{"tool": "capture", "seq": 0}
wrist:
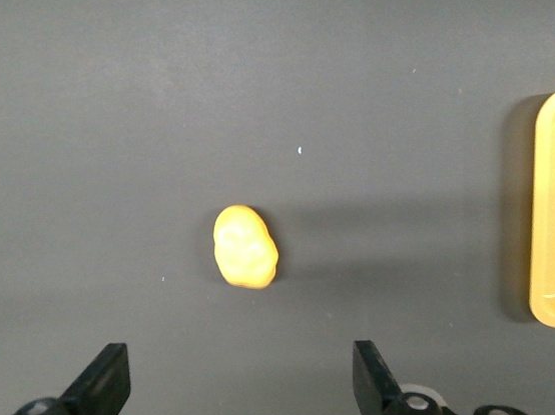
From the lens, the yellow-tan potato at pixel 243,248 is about 403 millimetres away.
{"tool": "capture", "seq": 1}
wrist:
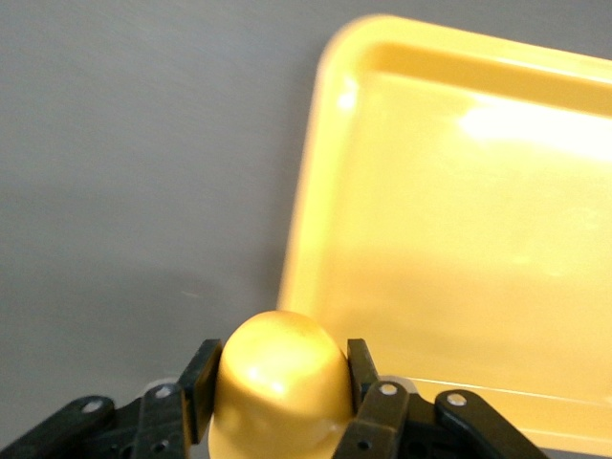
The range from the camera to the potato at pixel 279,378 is 128 millimetres.
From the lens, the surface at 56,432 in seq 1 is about 95 millimetres away.
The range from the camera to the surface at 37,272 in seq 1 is 269 millimetres.
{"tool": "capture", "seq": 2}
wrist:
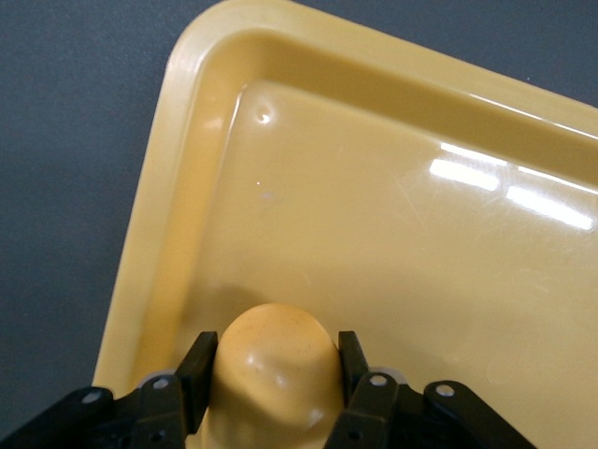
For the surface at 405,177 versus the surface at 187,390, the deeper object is the surface at 405,177.
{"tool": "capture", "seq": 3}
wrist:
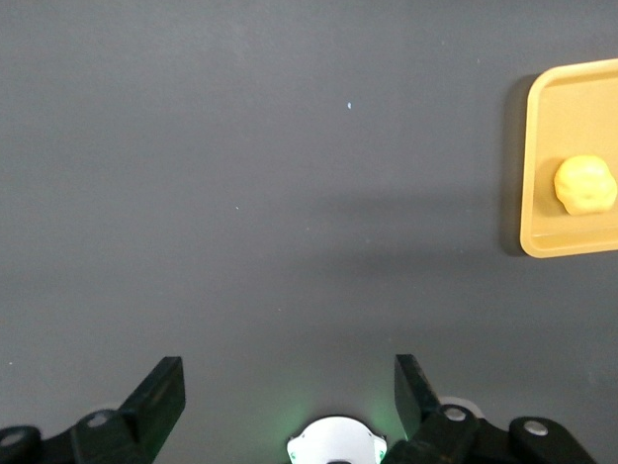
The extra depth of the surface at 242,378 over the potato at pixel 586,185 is 173 millimetres.
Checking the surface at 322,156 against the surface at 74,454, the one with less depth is the surface at 74,454.
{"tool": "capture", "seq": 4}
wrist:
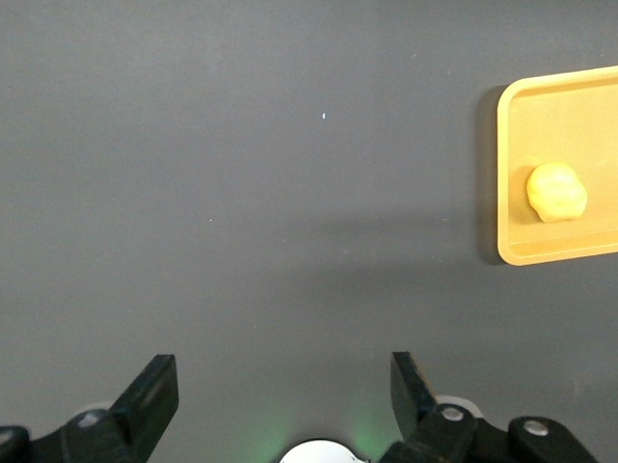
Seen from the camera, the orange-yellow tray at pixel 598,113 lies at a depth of 561 millimetres.
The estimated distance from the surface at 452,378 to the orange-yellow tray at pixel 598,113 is 466 millimetres.
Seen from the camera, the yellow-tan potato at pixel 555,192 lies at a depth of 553 millimetres.
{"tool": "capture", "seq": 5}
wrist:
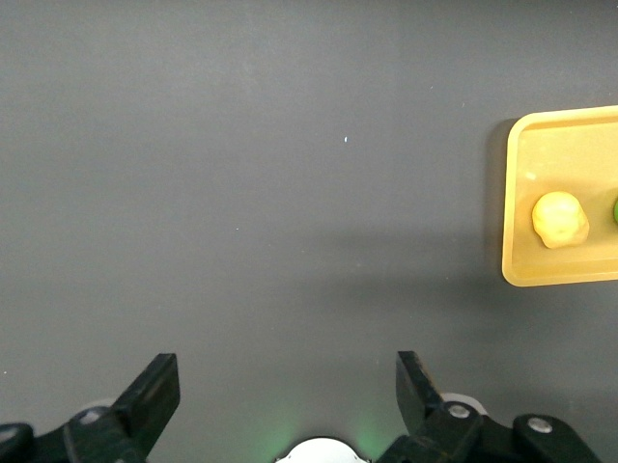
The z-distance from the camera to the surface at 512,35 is 522 millimetres.
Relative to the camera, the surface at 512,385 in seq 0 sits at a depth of 490 millimetres.
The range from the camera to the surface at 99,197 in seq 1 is 260 millimetres.
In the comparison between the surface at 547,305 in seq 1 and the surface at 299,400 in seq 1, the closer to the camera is the surface at 299,400 in seq 1.
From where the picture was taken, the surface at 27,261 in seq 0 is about 451 millimetres away.
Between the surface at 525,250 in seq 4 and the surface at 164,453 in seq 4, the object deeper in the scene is the surface at 164,453 in seq 4.
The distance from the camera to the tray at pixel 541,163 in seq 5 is 564 millimetres.
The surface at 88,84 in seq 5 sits 548 millimetres from the camera.
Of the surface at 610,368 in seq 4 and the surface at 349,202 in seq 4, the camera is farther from the surface at 610,368 in seq 4.
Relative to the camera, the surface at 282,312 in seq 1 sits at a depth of 156 millimetres.
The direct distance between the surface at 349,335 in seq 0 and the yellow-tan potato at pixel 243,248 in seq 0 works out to 183 millimetres.
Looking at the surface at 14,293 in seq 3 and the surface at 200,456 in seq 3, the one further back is the surface at 200,456 in seq 3.
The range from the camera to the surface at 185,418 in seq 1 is 98 millimetres.
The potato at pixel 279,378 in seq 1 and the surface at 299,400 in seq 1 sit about 10 millimetres from each other.
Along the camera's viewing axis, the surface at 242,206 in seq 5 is 594 millimetres out.
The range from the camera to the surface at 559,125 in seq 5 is 545 millimetres.
